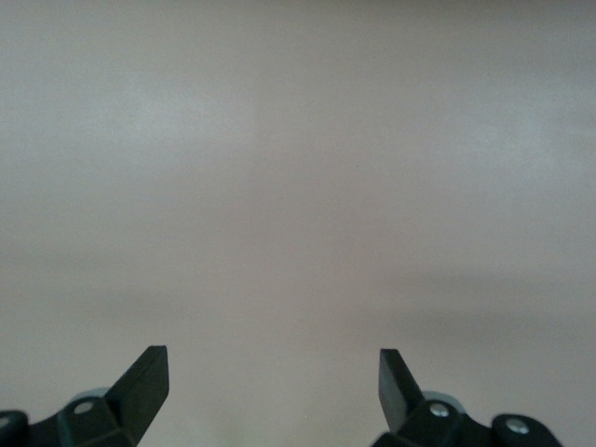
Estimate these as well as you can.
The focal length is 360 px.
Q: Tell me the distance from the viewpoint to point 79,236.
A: Roughly 595 mm from the viewpoint.
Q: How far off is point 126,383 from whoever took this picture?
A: Estimated at 121 mm.
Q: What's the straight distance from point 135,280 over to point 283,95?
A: It comes to 388 mm.
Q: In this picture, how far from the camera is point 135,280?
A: Its depth is about 601 mm.
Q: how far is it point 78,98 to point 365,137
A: That's roughly 457 mm.
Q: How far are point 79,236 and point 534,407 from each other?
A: It comes to 813 mm.
